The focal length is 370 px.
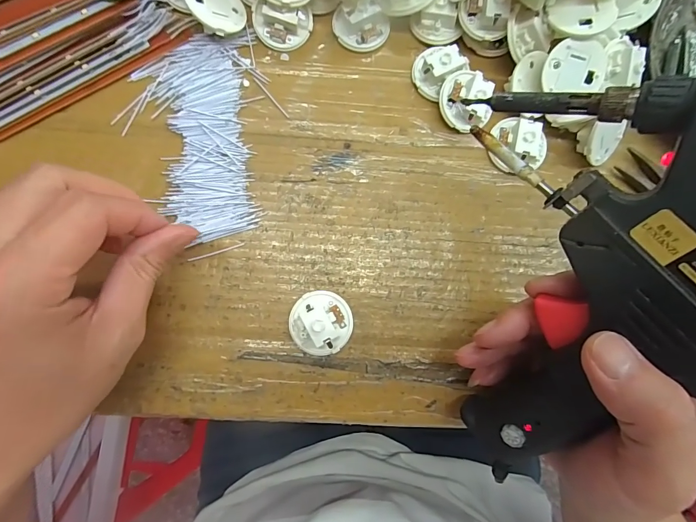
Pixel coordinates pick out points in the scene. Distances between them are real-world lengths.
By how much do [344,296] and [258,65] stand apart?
16.5 centimetres

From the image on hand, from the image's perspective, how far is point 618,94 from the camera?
0.137 metres

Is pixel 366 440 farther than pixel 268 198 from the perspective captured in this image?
Yes

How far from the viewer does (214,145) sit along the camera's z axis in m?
0.238

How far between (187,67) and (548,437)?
0.305 meters

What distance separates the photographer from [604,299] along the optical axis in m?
0.151

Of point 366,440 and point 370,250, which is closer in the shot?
point 370,250

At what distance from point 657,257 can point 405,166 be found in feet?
0.484

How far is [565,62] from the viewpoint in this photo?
0.734ft

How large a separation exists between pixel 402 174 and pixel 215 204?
0.122 meters

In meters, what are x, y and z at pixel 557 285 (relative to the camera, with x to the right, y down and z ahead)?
(0.098, 0.011, 0.173)

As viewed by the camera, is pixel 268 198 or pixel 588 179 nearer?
pixel 588 179

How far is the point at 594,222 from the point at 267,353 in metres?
0.184

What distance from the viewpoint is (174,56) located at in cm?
24.6

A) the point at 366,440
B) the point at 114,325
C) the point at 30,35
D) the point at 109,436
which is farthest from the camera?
the point at 109,436

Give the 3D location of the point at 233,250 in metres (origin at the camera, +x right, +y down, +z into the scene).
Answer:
(-0.073, -0.007, 0.236)

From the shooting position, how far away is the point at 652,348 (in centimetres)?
14.4

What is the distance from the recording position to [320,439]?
382 millimetres

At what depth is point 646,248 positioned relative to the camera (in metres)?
0.137

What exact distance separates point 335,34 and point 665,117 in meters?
0.201

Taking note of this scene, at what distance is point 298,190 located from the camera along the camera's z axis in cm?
24.2

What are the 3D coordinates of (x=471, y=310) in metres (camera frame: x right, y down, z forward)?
(0.079, 0.032, 0.238)

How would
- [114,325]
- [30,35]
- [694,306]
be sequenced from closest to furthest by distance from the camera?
[694,306]
[114,325]
[30,35]
